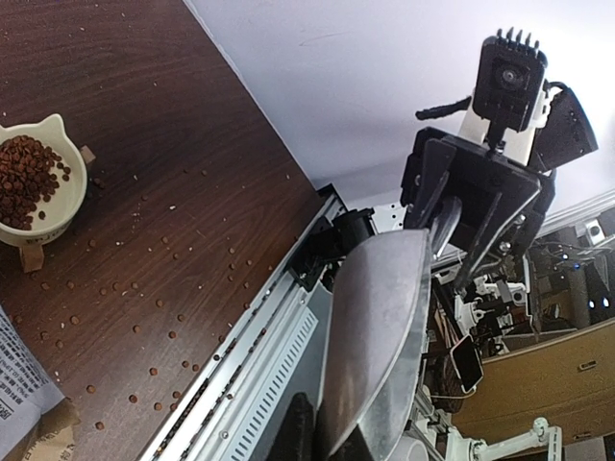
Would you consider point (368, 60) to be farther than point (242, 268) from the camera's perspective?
Yes

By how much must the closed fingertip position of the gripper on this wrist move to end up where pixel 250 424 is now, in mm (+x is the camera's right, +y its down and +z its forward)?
(-91, 200, 294)

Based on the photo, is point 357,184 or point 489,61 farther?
point 357,184

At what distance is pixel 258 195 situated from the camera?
58.5cm

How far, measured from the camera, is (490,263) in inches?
7.03

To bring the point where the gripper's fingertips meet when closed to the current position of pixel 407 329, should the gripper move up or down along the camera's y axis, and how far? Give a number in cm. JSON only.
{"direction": "up", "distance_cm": 2.5}

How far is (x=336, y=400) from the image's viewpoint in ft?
0.271

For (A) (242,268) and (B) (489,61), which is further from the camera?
(A) (242,268)

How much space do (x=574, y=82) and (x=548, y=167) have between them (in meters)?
0.559

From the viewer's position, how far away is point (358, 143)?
0.733 meters

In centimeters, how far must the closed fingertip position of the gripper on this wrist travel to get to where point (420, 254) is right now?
6.1

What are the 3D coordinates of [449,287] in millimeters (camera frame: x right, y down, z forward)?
(559, 199, 1270)

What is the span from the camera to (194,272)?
0.420 meters

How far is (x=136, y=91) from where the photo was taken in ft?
1.405

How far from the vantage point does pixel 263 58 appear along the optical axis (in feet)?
2.245

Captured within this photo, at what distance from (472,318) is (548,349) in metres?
1.481

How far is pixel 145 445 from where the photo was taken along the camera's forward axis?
272mm

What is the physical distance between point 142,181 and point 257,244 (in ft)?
0.709

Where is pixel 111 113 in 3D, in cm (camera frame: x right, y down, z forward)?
(-29.5, -18.3, 38.0)

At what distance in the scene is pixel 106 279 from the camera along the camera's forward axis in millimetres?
314

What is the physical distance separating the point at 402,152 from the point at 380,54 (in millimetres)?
231

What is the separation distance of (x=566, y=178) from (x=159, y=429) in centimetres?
88.1

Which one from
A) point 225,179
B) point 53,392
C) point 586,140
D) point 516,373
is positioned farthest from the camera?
point 516,373

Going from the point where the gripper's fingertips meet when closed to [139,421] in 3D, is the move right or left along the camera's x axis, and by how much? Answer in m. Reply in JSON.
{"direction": "left", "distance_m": 0.194}

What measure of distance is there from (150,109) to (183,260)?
254 millimetres

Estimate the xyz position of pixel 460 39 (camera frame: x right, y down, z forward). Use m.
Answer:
(0.303, -0.419, 0.543)

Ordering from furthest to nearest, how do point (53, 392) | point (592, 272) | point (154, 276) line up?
point (592, 272)
point (154, 276)
point (53, 392)
